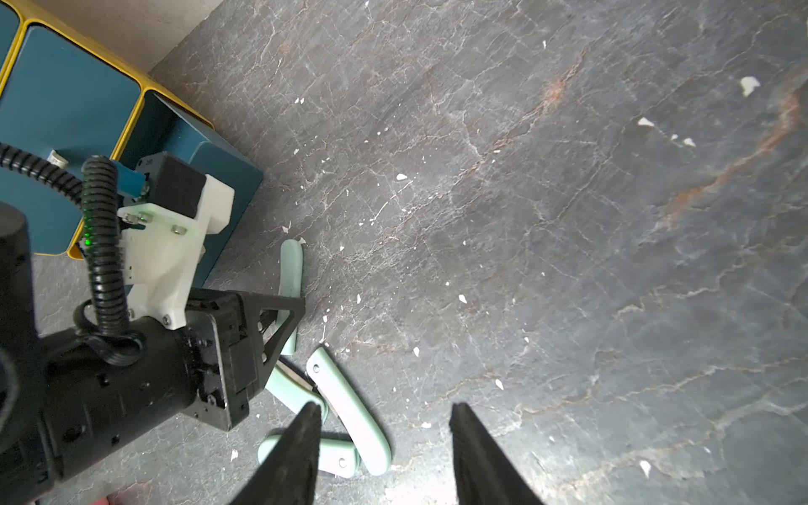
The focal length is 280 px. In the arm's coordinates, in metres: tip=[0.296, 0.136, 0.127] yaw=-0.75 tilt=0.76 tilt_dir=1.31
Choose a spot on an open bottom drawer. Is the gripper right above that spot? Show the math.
Open bottom drawer: pixel (218, 166)
Going straight down, the gripper lands at: (457, 360)
Offset right in the picture ~ -0.201 m
Offset up in the picture ~ 0.152 m
Picture right, in the arm's axes = (cos(yaw), sin(yaw)) = (cos(-0.75), sin(-0.75)) = (0.732, -0.682)
Picture up, in the arm's axes = (-sin(yaw), cos(yaw)) = (0.682, 0.732)
Move = offset right * picture right + offset up * picture up = -0.201 * (0.732, -0.682) + 0.152 * (0.682, 0.732) = (-0.043, 0.248) m
Goal = tip + move = (0.296, 0.136) + (-0.043, 0.248) = (0.253, 0.384) m
Length of the move = sqrt((-0.043)**2 + 0.248**2) = 0.252 m
Lined up (within 0.02 m)? 0.252 >= 0.02, so no
